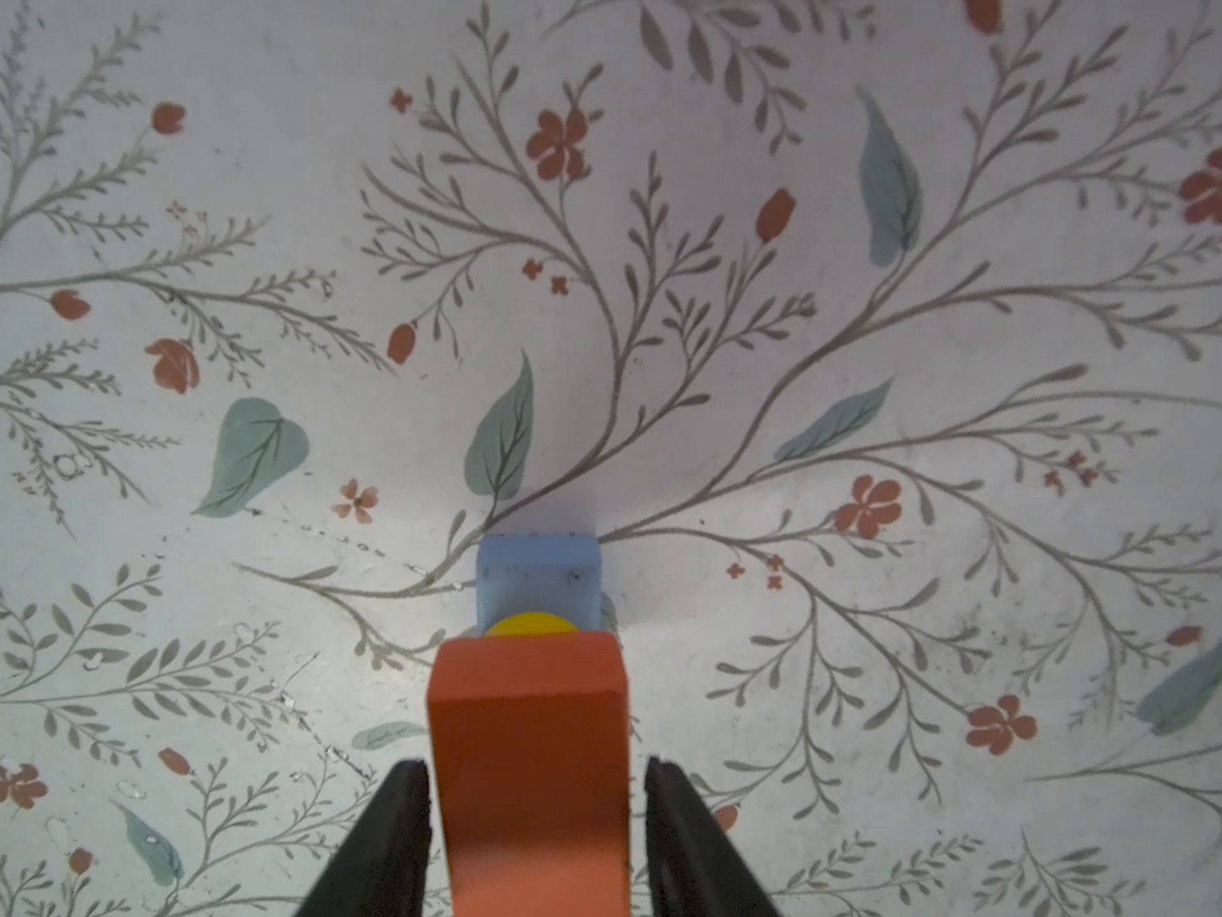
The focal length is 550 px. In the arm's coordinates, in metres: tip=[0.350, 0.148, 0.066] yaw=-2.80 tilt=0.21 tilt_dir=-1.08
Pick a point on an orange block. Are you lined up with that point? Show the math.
Orange block: at (526, 700)
Going straight down, the gripper lands at: (531, 795)
Gap right in the picture ≈ 0.001 m
Gap up in the picture ≈ 0.025 m
Picture right, in the arm's axes = (cos(yaw), sin(yaw)) = (cos(-2.80), sin(-2.80)) = (-0.942, -0.335)
Picture up, in the arm's axes = (-sin(yaw), cos(yaw)) = (0.335, -0.942)
Move = gap right × picture right + gap up × picture up = 0.001 × (-0.942, -0.335) + 0.025 × (0.335, -0.942) = (0.007, -0.024) m
New position = tip + move = (0.350, 0.148) + (0.007, -0.024) = (0.357, 0.124) m
Distance to move = √(0.007² + (-0.024)²) = 0.025 m
Lined up (within 0.02 m)? 0.025 ≥ 0.02, so no
